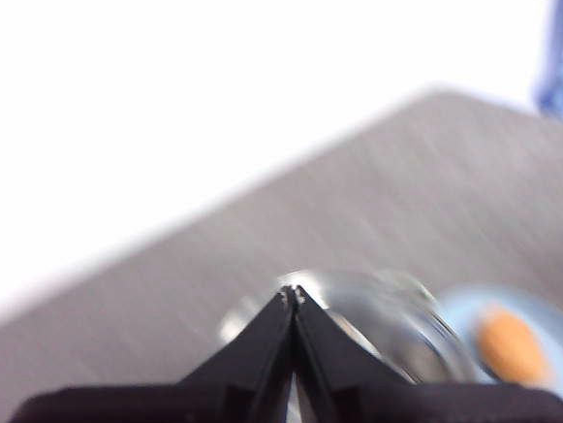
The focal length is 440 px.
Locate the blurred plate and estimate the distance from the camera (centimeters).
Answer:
[556, 351], 52.3 centimeters

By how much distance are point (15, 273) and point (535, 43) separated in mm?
1583

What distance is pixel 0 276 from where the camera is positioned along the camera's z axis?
711mm

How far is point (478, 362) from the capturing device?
528mm

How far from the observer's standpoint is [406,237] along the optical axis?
72.0 centimetres

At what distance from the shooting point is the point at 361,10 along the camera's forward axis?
886mm

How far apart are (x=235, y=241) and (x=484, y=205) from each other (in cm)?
43.5

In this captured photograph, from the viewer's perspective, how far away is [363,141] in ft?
3.206

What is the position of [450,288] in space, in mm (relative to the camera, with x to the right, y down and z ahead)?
(241, 110, 626)

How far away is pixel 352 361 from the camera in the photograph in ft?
0.281

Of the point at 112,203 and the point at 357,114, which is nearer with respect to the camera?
the point at 112,203

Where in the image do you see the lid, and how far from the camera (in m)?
[383,312], 0.468 m

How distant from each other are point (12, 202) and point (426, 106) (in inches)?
34.81

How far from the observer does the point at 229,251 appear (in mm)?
747

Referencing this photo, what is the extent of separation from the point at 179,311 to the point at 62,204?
26.7cm

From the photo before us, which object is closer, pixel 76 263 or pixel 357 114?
pixel 76 263

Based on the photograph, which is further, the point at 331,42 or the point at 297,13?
the point at 331,42

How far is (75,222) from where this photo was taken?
75.0cm

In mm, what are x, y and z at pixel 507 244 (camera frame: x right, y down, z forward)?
(350, 50, 677)
